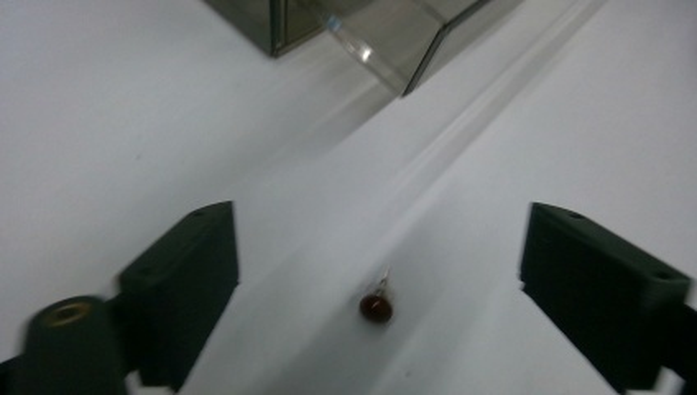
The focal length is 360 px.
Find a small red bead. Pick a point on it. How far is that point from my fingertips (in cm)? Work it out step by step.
Where the fingertips would meet: at (379, 221), depth: about 11.4 cm
Small red bead: at (375, 306), depth: about 12.5 cm
Forward = object depth - fingertip depth = 12.5 - 11.4 = 1.1 cm
Right of the fingertips: about 0.0 cm
Down from the fingertips: about 3.1 cm
Distance = sqrt(forward^2 + right^2 + down^2) = sqrt(1.1^2 + 0.0^2 + 3.1^2) = 3.3 cm
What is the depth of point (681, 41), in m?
0.236
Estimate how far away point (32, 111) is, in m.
0.141
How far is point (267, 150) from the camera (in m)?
0.152
